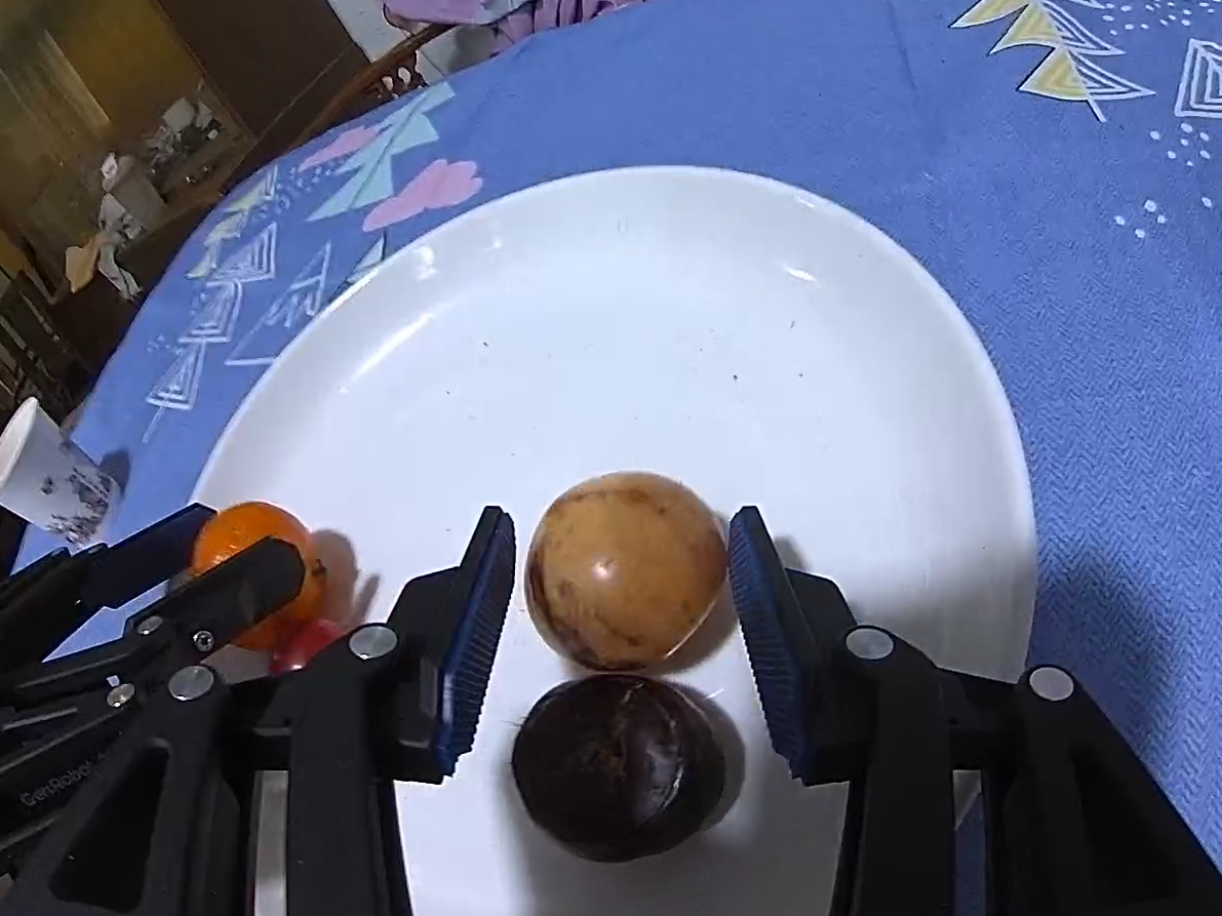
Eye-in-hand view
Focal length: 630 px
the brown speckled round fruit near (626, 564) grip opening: 1.4 inches
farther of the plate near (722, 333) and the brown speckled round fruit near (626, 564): The plate
